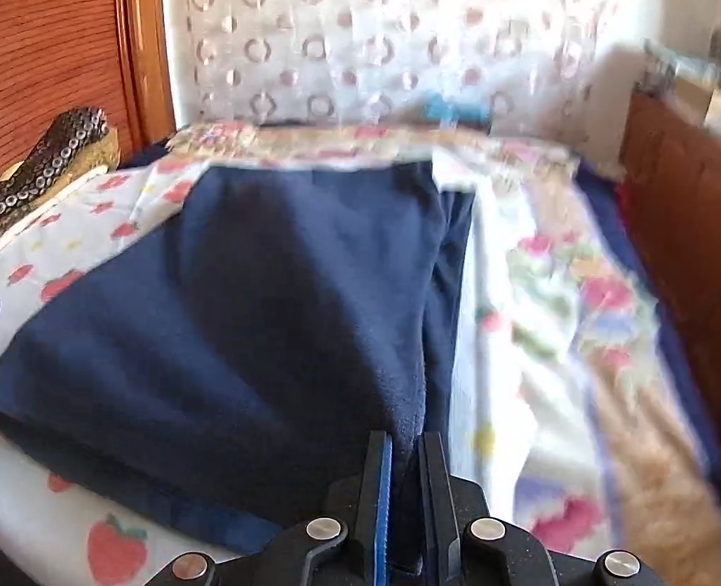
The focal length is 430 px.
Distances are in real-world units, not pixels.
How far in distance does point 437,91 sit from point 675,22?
130.9cm

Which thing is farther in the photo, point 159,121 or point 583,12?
point 159,121

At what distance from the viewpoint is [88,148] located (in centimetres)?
54.4

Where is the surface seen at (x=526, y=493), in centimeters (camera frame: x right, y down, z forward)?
(18.8, 22.8, 43.3)

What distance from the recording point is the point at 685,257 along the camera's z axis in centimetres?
123.9

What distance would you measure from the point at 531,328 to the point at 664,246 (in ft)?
3.989

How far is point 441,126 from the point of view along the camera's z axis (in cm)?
181.8

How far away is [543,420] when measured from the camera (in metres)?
0.513

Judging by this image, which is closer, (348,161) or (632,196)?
(348,161)

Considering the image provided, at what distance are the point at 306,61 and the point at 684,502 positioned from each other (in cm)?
226.1

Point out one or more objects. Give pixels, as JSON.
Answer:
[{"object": "wooden wardrobe", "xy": [20, 34]}]

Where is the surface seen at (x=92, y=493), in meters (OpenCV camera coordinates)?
(-0.161, 0.110, 0.199)

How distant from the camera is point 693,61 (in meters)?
1.302

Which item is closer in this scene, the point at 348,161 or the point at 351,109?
the point at 348,161

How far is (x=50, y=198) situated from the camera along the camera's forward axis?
0.493 m

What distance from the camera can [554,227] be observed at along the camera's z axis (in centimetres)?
92.5

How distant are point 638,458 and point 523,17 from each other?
195.3cm

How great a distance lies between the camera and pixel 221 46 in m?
1.994
